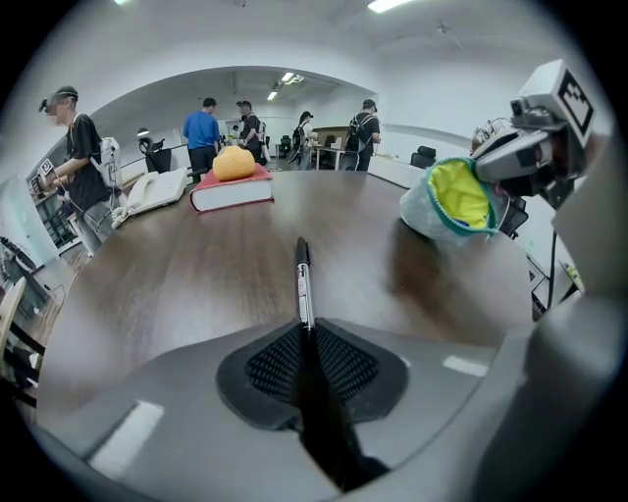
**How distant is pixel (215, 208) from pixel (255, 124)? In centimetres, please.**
304.7 cm

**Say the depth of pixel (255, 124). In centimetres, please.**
216.5 cm

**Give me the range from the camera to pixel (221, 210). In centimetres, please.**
27.2 cm

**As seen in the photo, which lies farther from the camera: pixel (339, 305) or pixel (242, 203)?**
Pixel (242, 203)

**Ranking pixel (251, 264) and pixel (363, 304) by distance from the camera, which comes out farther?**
Pixel (251, 264)

